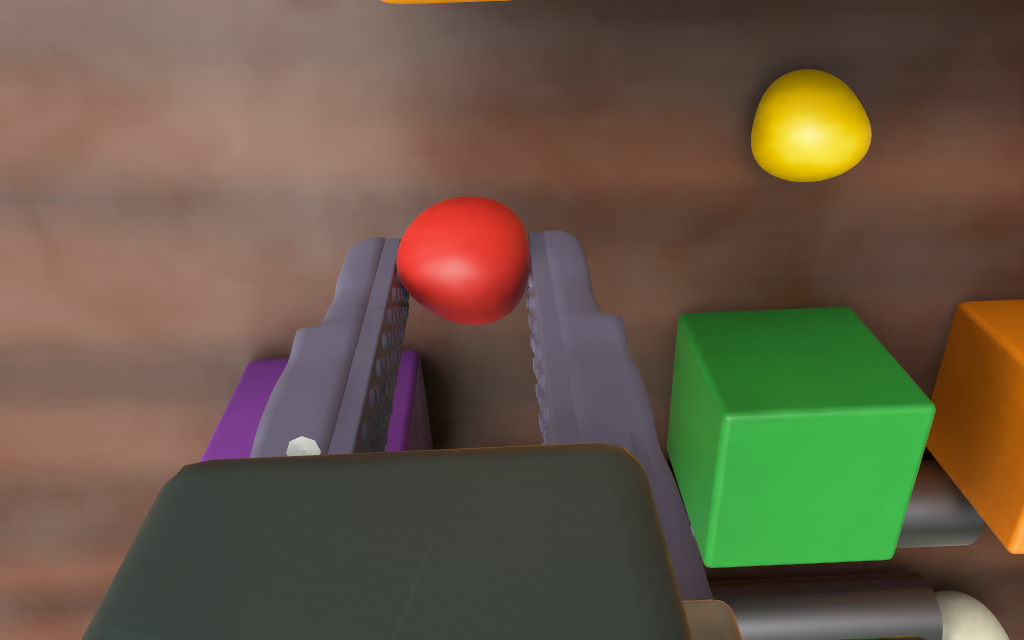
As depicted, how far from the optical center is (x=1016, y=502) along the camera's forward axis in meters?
0.200

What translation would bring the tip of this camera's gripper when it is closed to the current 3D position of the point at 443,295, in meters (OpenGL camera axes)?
(-0.003, -0.006, 0.025)

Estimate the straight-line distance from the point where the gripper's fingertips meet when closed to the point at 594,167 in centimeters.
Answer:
5.3

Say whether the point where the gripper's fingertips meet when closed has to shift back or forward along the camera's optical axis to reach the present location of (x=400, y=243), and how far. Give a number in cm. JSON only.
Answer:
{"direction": "back", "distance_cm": 1.9}

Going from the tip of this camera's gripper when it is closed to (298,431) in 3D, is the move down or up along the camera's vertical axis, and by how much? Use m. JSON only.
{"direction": "down", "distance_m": 0.026}

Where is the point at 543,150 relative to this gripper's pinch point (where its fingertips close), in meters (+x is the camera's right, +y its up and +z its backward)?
(0.018, 0.032, -0.030)

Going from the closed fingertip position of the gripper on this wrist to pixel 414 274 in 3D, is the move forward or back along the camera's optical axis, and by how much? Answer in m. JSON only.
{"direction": "back", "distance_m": 0.024}

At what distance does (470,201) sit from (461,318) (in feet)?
0.073

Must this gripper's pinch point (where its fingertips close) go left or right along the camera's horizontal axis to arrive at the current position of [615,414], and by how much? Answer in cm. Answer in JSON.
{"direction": "right", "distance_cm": 2.4}

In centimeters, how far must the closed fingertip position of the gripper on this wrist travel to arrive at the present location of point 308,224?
6.0

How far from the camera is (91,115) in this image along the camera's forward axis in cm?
19.0

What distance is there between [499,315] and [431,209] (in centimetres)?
2.4

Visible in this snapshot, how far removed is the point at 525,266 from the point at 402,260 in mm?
23

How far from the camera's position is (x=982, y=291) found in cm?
22.2

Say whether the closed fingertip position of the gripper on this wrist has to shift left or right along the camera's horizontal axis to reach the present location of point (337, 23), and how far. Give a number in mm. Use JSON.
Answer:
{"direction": "left", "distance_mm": 31}

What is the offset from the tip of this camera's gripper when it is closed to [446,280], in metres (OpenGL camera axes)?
(-0.002, -0.004, 0.026)

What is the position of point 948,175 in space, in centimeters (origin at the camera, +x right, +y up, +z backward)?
(11.5, 3.8, -20.5)

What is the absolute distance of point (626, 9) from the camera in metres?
0.182

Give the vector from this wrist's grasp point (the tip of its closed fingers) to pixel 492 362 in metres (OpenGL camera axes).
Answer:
(0.004, -0.023, -0.061)

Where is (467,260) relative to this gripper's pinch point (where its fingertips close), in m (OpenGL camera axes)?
(0.002, 0.000, 0.027)
